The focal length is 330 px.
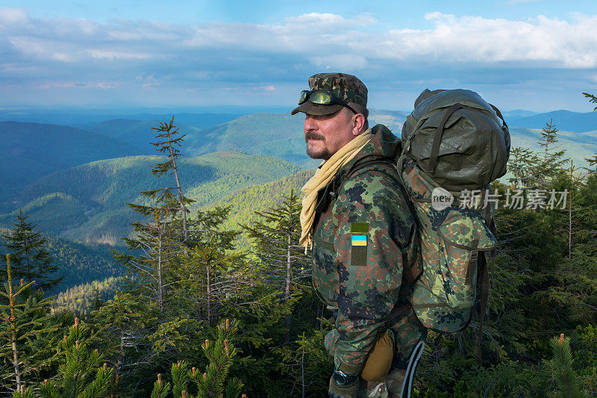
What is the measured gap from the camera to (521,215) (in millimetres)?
12555

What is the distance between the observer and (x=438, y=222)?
8.98 feet

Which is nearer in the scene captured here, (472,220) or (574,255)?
(472,220)

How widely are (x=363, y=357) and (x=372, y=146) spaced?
1818 millimetres

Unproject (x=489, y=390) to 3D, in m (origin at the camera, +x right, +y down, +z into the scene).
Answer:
(4.39, 4.40, 7.55)

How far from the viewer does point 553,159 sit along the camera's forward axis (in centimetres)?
3000

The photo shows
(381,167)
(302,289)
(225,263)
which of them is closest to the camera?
(381,167)

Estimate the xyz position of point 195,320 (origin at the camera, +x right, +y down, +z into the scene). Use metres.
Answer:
(-2.65, 3.12, 8.45)

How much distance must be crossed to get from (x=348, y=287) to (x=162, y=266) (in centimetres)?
1256

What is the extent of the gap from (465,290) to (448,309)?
12.7 inches

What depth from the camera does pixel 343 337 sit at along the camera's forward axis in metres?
2.80

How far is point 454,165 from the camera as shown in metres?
2.53

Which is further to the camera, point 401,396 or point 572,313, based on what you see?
point 572,313

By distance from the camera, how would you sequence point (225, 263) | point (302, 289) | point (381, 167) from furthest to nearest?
point (302, 289) > point (225, 263) > point (381, 167)

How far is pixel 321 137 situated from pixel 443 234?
4.70 feet

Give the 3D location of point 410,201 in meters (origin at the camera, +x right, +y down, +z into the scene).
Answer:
(1.00, 0.02, 2.92)

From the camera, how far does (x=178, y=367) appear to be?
9.15ft

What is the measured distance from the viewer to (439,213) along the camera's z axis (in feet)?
8.92

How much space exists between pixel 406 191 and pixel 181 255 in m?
8.08

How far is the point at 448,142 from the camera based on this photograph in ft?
8.14

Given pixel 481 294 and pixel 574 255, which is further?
pixel 574 255

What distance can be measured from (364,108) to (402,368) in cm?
261

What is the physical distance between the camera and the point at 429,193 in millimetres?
2730
